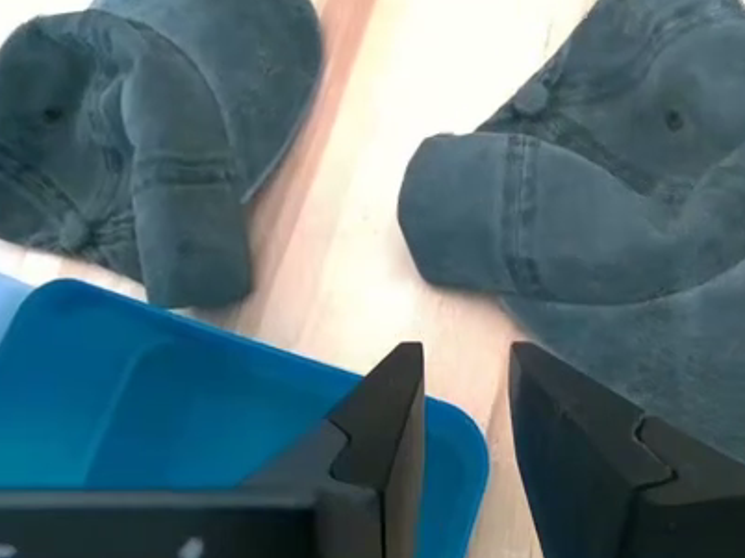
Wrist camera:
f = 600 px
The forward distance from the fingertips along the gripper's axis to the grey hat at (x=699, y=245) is 113mm.
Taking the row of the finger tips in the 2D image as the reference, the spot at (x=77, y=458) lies below it.
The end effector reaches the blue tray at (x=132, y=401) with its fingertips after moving 143mm left, 98mm down and 144mm forward.
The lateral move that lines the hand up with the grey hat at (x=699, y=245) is 94mm right.
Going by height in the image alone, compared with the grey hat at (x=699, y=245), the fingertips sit lower.
